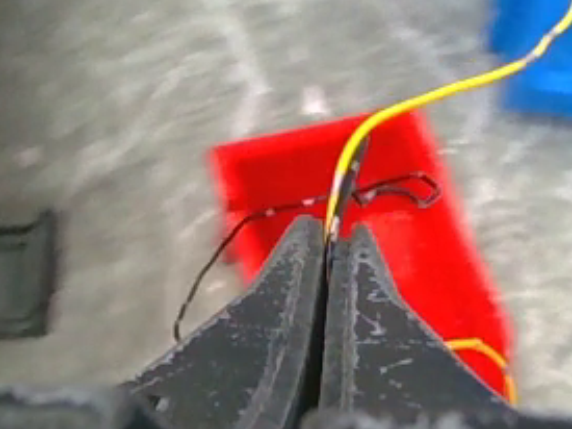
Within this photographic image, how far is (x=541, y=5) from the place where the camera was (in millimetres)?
509

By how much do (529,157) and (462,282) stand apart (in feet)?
0.445

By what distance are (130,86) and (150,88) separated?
1.3cm

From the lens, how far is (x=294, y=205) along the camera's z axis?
20.98 inches

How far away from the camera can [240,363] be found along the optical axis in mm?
89

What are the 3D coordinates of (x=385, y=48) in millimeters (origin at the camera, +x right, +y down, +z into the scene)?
(69, -113, 605)

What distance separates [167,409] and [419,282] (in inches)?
18.63

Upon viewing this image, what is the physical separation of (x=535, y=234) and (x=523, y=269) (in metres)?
0.026

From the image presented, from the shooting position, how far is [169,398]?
81 millimetres

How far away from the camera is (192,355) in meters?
0.093

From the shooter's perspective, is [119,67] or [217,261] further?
[119,67]

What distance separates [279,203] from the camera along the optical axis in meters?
0.530

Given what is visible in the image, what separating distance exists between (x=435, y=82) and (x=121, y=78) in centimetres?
20.7

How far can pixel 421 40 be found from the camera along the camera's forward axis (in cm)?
61.1

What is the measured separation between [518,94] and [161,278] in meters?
0.252

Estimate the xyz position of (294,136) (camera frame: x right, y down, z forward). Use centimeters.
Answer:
(0.5, -4.3, 48.4)

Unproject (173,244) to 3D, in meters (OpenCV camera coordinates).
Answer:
(-0.064, 0.016, 0.538)

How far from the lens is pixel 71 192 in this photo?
21.35 inches

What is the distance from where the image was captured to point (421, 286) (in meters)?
0.541
